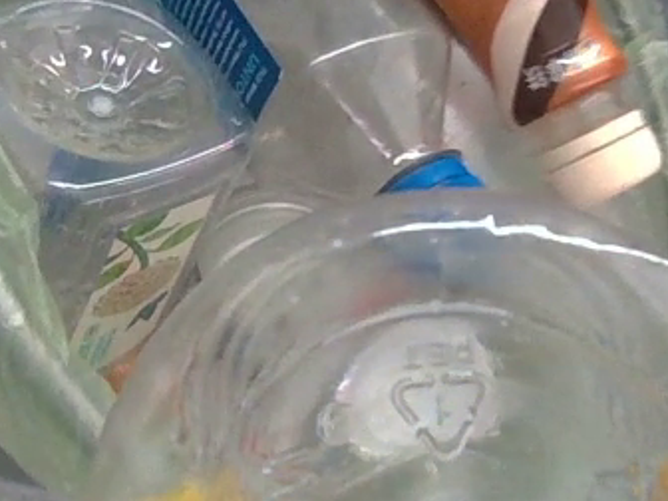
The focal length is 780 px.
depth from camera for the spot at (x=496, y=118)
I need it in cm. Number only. 22.1
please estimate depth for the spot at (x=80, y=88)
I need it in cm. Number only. 17.7
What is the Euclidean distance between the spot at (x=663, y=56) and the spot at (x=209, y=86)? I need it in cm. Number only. 18.9
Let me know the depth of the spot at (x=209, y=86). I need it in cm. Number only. 19.7
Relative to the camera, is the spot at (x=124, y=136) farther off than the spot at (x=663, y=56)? No
